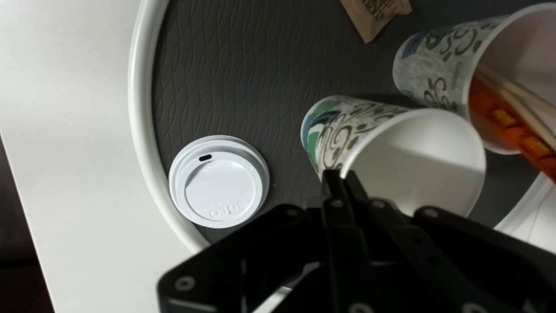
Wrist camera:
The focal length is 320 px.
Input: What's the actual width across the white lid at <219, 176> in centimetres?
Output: 9.0 centimetres
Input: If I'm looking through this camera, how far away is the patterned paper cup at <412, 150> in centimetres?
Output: 20.5 centimetres
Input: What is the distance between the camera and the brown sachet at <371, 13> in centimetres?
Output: 26.5 centimetres
